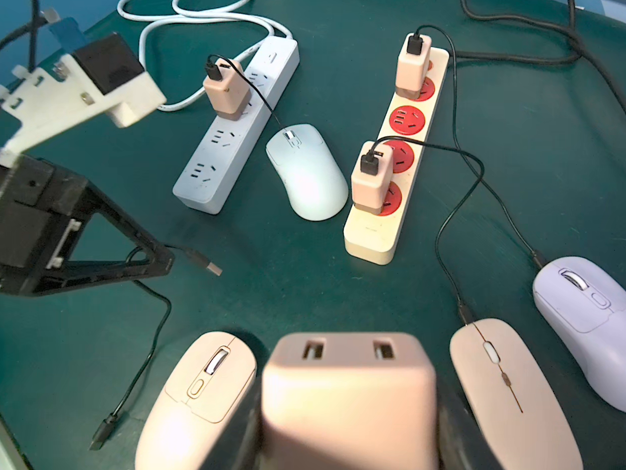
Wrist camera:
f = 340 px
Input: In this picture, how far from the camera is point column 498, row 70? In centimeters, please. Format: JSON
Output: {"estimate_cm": 39.8}
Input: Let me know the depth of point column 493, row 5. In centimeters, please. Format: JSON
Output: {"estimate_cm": 44.6}
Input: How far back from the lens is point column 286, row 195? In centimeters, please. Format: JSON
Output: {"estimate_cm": 36.4}
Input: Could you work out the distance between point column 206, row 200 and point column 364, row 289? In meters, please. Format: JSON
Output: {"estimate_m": 0.174}
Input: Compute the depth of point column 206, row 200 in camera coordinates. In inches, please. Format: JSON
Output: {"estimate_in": 13.5}
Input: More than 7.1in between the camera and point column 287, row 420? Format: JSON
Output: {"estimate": false}
